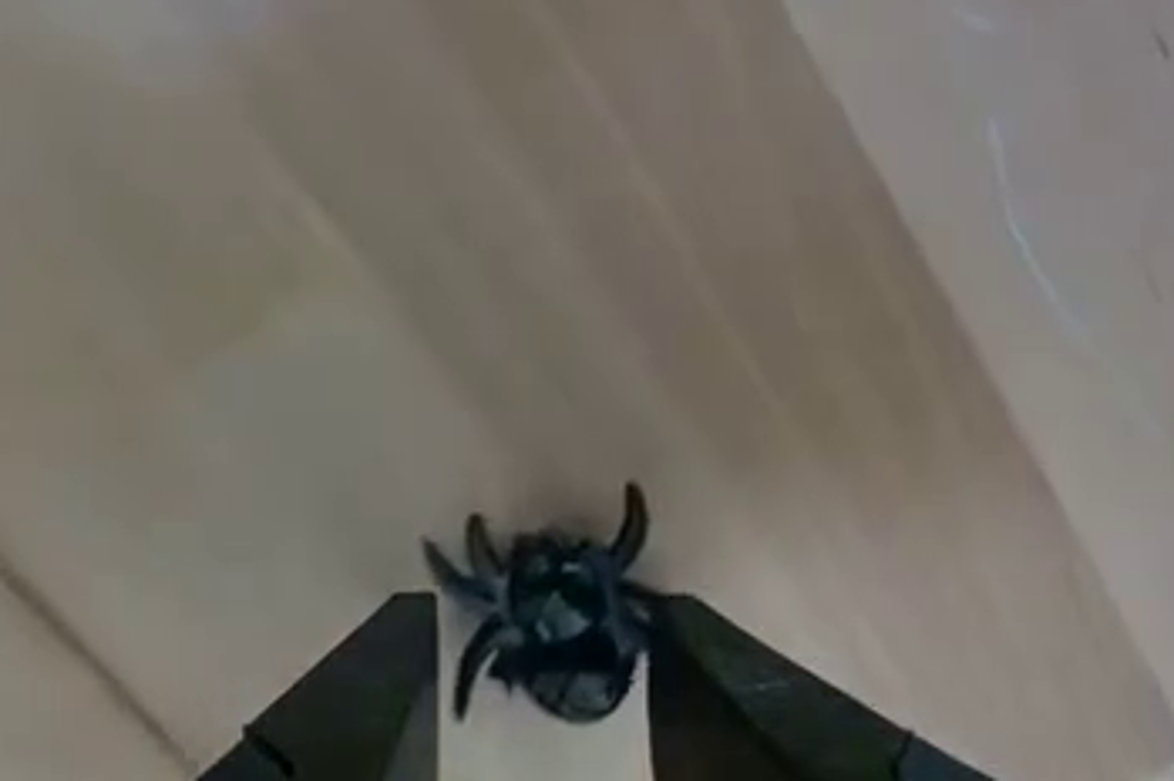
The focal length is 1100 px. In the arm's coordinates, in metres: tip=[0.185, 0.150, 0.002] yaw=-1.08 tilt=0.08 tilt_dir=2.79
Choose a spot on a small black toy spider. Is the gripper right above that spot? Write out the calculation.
Small black toy spider: at (543, 621)
Spot straight below the gripper: (566, 630)
Error right in the picture: about -0.003 m
Error up in the picture: about 0.001 m
Picture right, in the arm's axes = (cos(yaw), sin(yaw)) = (cos(-1.08), sin(-1.08)) = (0.471, -0.882)
Picture up, in the arm's axes = (-sin(yaw), cos(yaw)) = (0.882, 0.471)
Move = error right * picture right + error up * picture up = -0.003 * (0.471, -0.882) + 0.001 * (0.882, 0.471) = (-0.001, 0.003) m
Target = tip + move = (0.185, 0.150) + (-0.001, 0.003) = (0.184, 0.153) m
Length of the move = sqrt((-0.001)^2 + 0.003^2) = 0.003 m
Lined up (within 0.02 m)? 0.003 < 0.02, so yes
